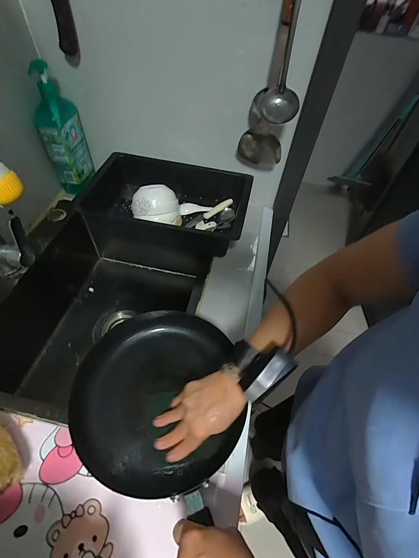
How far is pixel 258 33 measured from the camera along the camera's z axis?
1.547 ft

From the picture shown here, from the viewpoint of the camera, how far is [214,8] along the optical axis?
0.486m

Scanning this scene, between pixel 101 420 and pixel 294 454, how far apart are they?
0.867 ft

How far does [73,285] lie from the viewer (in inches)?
30.29

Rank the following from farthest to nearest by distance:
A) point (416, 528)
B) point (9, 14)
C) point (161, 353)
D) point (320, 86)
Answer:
1. point (9, 14)
2. point (161, 353)
3. point (320, 86)
4. point (416, 528)

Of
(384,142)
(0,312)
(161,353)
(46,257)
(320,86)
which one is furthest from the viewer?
(384,142)

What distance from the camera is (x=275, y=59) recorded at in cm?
51.1

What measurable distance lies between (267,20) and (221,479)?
2.306 ft

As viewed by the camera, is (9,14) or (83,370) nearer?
(83,370)

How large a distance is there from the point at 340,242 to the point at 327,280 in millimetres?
1743

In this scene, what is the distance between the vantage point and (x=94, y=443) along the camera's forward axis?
0.369 metres

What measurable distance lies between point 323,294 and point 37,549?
0.458m

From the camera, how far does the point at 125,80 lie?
26.16 inches

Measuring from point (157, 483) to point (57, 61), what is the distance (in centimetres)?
83.7

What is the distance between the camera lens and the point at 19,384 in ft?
2.038

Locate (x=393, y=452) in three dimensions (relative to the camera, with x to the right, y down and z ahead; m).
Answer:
(0.108, 0.102, 0.161)

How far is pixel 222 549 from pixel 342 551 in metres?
0.107

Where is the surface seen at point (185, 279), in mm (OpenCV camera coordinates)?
(-71, 2, 818)

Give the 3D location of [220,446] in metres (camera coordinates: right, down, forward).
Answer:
(0.014, 0.223, 0.363)

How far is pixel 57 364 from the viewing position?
2.121 ft

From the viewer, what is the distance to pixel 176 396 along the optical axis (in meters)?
0.414

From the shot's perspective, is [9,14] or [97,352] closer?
[97,352]

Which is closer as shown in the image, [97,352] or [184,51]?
[97,352]
